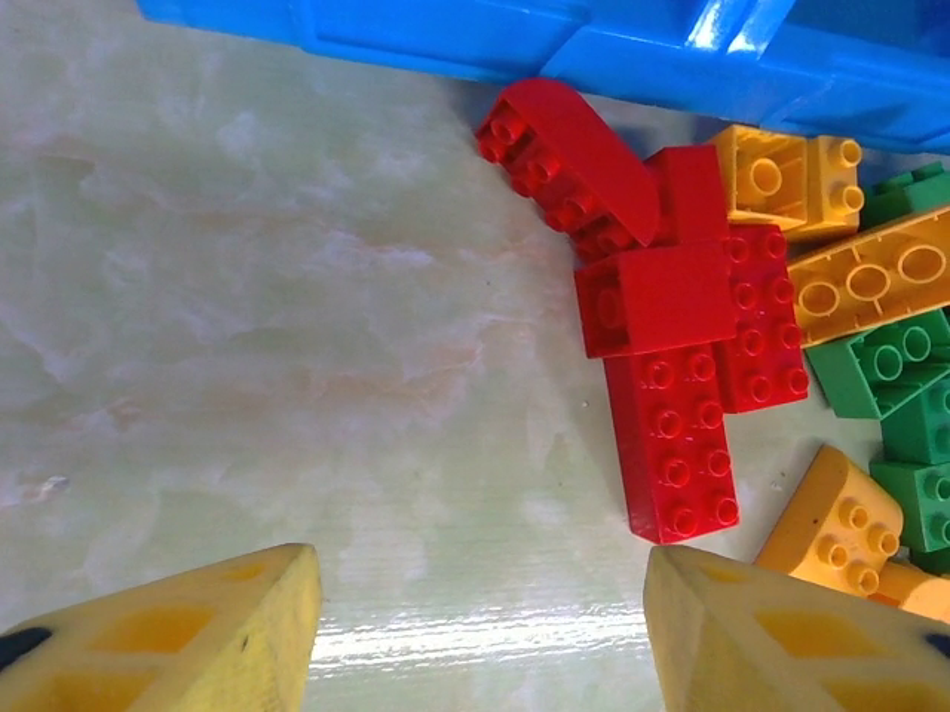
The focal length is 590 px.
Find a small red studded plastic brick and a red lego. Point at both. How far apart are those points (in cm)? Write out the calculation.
Small red studded plastic brick: pixel (664, 393), depth: about 19.0 cm
Red lego: pixel (763, 374), depth: about 20.0 cm
Offset in the image plane: about 3.8 cm
Depth offset = 20.0 - 19.0 = 1.0 cm
Straight-line distance = sqrt(offset in the image plane^2 + depth offset^2) = sqrt(3.8^2 + 1.0^2) = 3.9 cm
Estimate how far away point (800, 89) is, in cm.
18.0
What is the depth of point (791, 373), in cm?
20.0
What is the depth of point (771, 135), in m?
0.204
